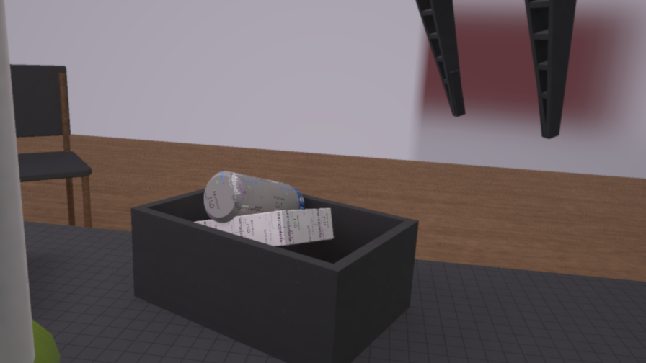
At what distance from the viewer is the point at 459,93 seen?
1.264ft

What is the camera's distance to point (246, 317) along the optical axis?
57.0cm

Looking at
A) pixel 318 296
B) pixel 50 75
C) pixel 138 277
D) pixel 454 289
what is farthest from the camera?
pixel 50 75

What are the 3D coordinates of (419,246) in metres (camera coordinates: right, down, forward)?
(0.509, 0.345, 2.749)

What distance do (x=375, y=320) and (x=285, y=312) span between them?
11.7 cm

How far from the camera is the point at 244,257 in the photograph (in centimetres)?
55.5

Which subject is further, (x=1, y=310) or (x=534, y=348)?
(x=534, y=348)

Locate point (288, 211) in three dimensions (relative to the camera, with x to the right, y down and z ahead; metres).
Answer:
(-0.038, 0.033, 0.579)

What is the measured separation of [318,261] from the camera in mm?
513

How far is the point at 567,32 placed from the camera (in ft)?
0.906

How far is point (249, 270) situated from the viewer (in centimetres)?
55.5

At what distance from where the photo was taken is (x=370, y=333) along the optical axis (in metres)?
0.589

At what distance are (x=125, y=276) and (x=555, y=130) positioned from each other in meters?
0.613

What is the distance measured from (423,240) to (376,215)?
87.94 inches

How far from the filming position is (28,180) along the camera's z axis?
1.992 meters

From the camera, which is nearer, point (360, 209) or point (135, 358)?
point (135, 358)

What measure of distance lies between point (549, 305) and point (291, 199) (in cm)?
38.3
